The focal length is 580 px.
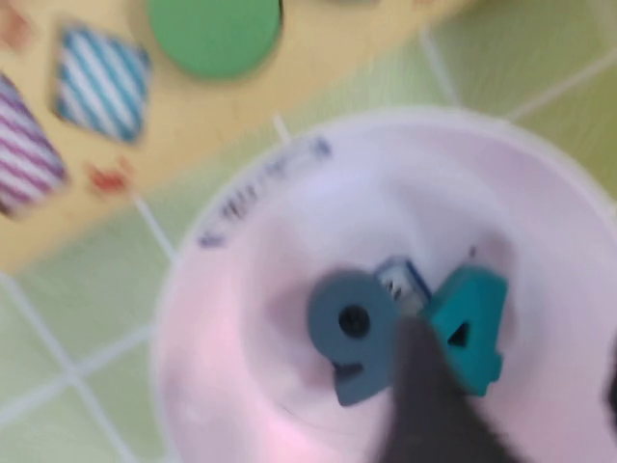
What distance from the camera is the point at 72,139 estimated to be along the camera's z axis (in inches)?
6.72

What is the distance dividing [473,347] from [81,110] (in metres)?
0.133

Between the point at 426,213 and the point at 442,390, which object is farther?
the point at 426,213

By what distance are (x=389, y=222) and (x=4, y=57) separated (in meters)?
0.120

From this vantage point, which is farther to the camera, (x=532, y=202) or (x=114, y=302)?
(x=114, y=302)

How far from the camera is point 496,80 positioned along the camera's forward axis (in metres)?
0.173

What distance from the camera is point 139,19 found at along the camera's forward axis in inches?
6.41

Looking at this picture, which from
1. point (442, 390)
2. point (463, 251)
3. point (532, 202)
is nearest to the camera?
point (442, 390)

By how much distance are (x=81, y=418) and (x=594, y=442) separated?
0.532 ft

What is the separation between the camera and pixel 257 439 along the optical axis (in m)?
0.181

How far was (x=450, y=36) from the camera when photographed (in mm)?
170

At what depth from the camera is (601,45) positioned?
171 mm

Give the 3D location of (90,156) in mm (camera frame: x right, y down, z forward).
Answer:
(-64, -24, 172)

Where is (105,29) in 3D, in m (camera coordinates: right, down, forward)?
(-0.056, -0.058, 0.163)

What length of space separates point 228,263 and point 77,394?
2.73 inches

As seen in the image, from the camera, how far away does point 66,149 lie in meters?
0.171

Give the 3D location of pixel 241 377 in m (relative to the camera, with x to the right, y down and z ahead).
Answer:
(-0.021, 0.044, 0.184)

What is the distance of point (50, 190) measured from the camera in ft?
0.571

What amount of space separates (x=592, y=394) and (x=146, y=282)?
0.141m

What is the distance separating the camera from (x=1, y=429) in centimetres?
19.3

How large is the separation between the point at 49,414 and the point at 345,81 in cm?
14.2

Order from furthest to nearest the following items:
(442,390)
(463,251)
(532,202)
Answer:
(463,251) → (532,202) → (442,390)
